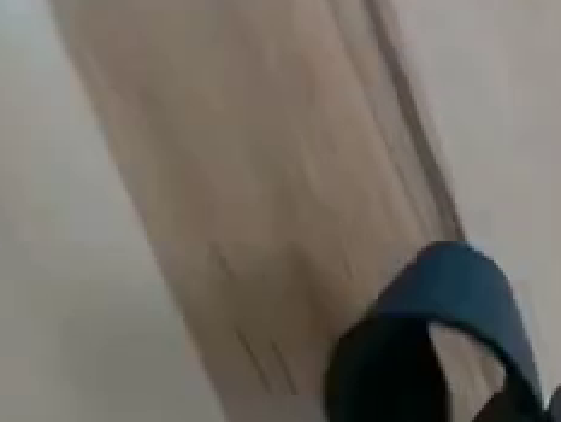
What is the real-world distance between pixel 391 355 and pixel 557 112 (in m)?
0.05

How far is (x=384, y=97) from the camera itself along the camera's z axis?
115 mm

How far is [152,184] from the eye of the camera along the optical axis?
4.55 inches

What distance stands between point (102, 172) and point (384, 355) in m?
0.05

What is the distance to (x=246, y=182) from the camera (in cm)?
11.6

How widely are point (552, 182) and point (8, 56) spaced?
0.253 feet

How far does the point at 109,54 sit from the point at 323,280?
4.2 cm

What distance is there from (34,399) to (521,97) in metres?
0.08

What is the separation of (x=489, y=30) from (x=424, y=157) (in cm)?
2.1

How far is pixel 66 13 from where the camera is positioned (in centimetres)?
11.2

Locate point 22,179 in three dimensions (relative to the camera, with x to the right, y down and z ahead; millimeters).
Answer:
(-33, -4, 115)

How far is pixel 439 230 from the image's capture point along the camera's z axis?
0.389 feet

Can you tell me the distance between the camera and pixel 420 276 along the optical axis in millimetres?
120

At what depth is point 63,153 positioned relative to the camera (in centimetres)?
11.4

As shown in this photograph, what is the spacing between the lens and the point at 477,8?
0.11 m

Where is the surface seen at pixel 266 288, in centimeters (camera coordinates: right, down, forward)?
(-0.2, 1.1, 11.9)

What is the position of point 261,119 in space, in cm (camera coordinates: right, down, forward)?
(-0.2, -1.3, 11.5)

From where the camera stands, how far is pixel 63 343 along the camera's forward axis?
119mm
